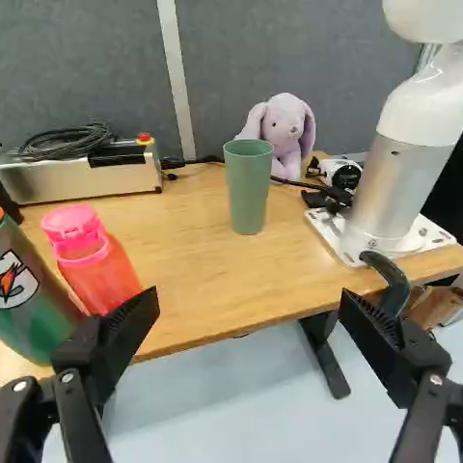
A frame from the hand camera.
farther from camera: the pink bottle at x=94, y=264 or the green cup at x=251, y=163?
A: the green cup
B: the pink bottle
-> A: the green cup
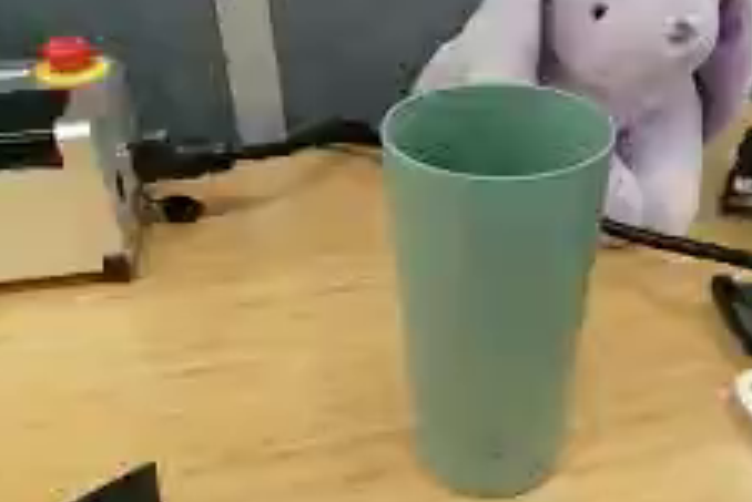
farther from camera: the red button at x=68, y=58 or the green cup at x=497, y=217?
A: the green cup
B: the red button
-> B: the red button
